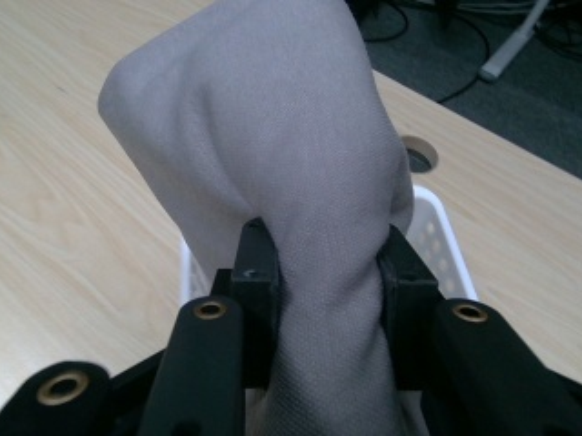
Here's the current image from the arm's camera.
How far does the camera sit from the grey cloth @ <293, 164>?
about 8.5cm
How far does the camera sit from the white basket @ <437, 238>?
about 27.1cm
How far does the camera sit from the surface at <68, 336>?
about 27.4cm
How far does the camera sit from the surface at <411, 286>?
about 7.7cm
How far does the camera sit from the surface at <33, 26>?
about 45.4cm
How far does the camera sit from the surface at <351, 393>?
about 7.5cm
